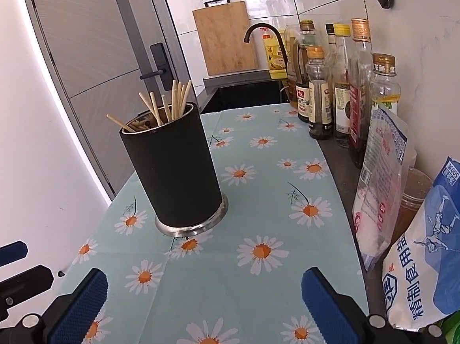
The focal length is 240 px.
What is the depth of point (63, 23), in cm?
98.6
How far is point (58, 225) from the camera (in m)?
1.43
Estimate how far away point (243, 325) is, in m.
0.22
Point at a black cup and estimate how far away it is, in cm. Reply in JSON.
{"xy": [171, 159], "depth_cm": 28.2}
